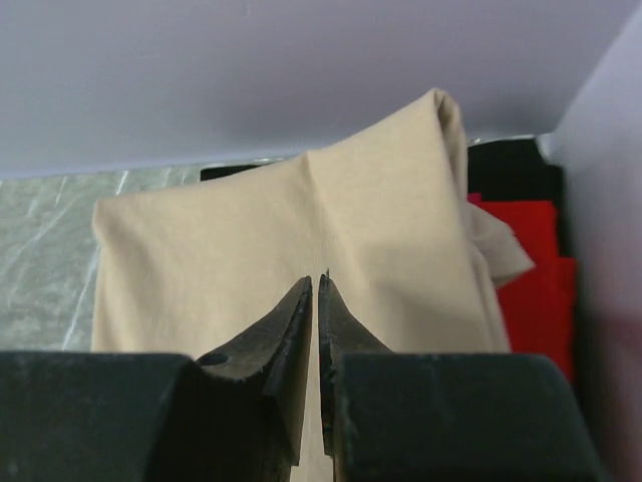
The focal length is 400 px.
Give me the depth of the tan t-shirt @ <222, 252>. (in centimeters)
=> 22.3 centimeters
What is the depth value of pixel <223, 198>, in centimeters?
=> 23.3 centimeters
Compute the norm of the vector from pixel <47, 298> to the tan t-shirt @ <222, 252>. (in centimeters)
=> 24.5 centimeters
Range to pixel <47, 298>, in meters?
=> 0.358 meters
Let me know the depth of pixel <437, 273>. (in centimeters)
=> 18.1 centimeters
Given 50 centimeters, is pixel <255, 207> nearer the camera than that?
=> Yep
